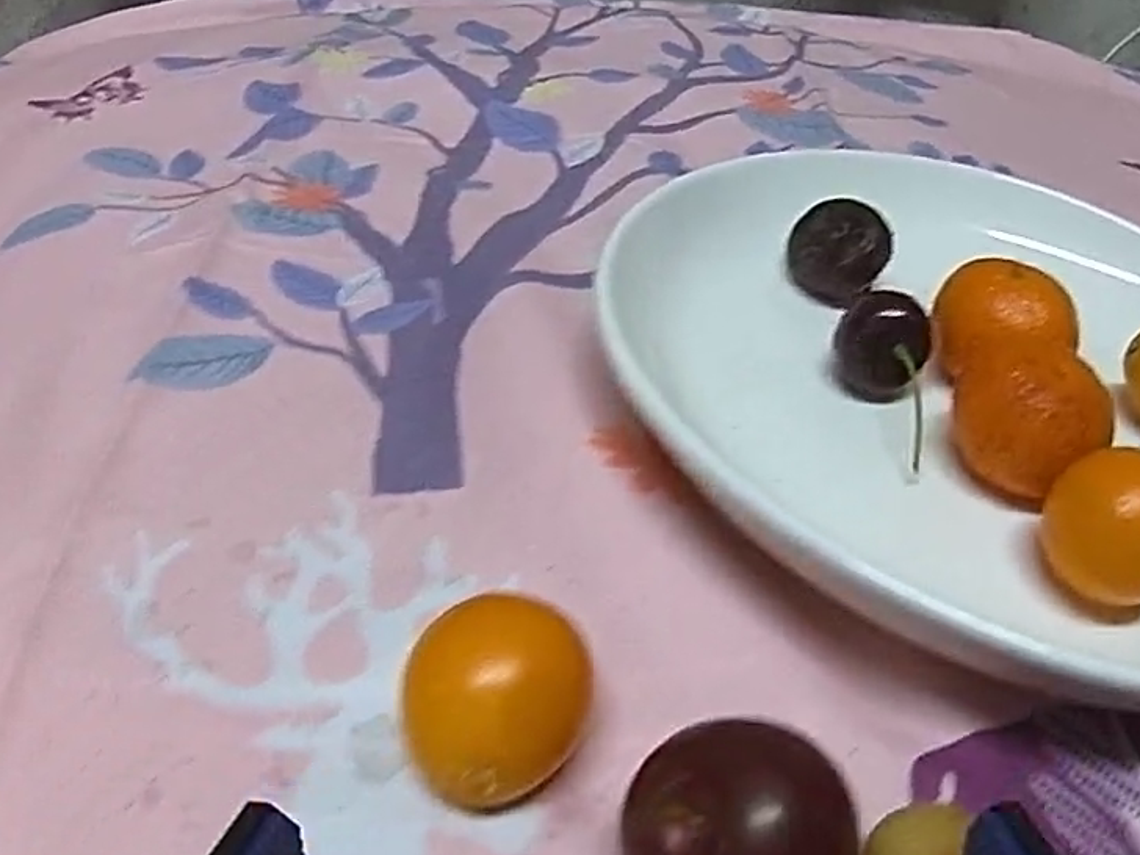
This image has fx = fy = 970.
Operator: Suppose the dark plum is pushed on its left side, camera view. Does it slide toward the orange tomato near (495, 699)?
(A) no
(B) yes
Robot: (A) no
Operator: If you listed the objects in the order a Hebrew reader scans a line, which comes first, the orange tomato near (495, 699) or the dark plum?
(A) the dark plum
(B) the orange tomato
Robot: (A) the dark plum
